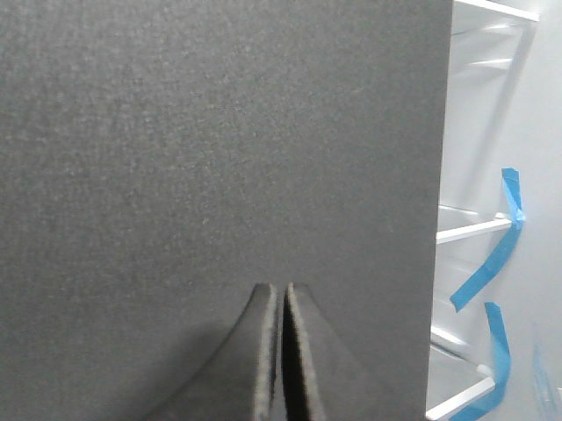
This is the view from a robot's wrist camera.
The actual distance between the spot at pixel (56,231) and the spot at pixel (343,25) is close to 14.3 cm.
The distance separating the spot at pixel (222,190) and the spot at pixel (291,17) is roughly 7.7 cm.
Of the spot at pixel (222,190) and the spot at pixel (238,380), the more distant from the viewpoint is the spot at pixel (222,190).
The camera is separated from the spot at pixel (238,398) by 6.5 cm.
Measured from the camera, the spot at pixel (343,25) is 19.3 cm away.
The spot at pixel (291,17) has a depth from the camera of 17.9 cm.
